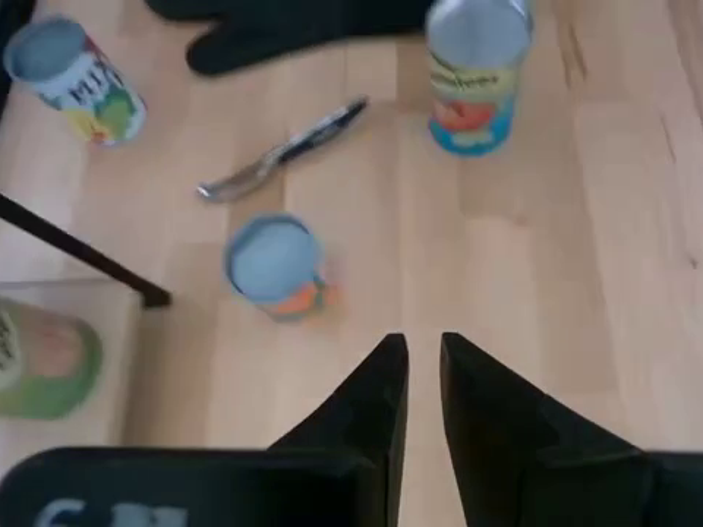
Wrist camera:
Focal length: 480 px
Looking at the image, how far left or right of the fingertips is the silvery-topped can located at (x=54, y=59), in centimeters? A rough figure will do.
left 26 centimeters
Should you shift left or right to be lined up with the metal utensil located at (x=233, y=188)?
left
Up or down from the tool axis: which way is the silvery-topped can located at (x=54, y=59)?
up
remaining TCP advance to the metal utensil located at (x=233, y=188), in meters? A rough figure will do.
about 0.29 meters
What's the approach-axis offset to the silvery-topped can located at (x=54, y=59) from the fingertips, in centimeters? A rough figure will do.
about 29 centimeters
